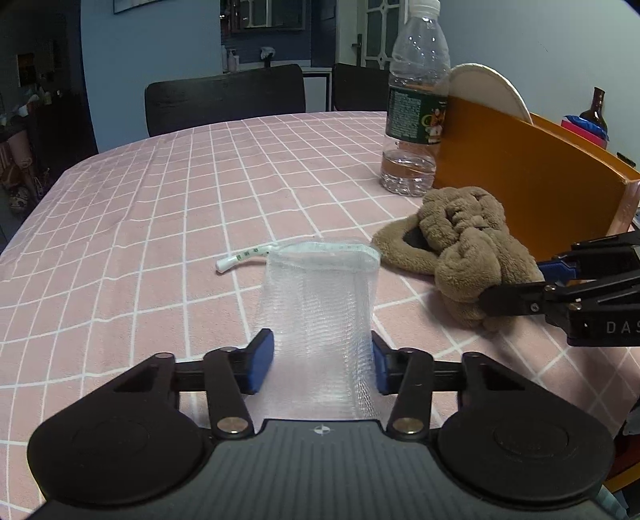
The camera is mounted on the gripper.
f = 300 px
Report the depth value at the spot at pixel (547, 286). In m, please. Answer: 0.121
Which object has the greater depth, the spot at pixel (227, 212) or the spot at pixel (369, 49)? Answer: spot at pixel (369, 49)
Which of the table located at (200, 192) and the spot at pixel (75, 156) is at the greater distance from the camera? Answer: spot at pixel (75, 156)
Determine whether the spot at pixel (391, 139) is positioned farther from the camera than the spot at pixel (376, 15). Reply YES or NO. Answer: NO
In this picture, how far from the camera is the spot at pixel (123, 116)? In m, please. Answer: 1.378
